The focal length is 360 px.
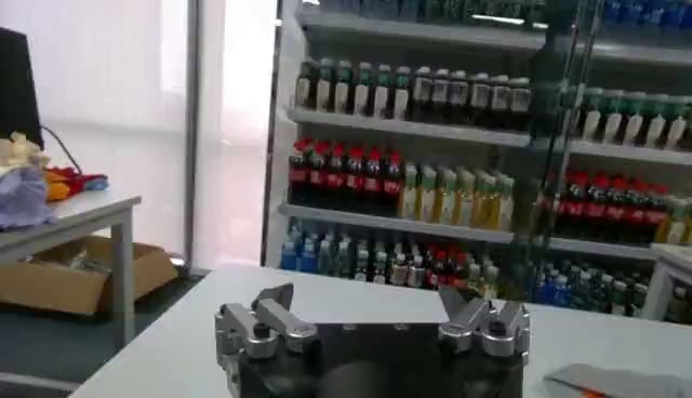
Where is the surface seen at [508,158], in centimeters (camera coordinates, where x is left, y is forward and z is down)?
(-66.9, 147.1, -18.6)

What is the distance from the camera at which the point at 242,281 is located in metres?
0.57

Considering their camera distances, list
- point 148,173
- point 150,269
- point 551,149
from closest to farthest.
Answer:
point 551,149, point 150,269, point 148,173

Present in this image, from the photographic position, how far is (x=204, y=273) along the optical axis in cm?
215.7

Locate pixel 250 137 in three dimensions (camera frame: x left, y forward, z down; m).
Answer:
(0.535, 1.975, -0.363)

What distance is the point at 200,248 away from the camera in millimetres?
2122

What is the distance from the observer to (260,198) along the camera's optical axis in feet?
6.67

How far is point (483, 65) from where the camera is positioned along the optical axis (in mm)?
1502

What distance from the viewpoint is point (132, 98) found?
1980 mm

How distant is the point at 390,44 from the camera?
1507 mm

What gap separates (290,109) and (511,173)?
2.972ft

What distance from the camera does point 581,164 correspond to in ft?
5.07

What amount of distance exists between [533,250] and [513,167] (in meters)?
0.36

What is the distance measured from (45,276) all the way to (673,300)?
2649mm

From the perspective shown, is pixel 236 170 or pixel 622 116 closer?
pixel 622 116

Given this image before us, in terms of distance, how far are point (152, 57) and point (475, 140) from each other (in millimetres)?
1746

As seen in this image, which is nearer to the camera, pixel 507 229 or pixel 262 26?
pixel 507 229

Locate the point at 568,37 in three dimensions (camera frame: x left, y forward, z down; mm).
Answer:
(-692, 1107, -520)

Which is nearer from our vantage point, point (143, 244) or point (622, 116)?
point (622, 116)

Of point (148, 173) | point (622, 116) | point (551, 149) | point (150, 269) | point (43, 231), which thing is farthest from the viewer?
point (148, 173)

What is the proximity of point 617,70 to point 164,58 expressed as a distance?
2.14m

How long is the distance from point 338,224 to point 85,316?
1.30 meters

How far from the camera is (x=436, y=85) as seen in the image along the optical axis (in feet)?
4.28
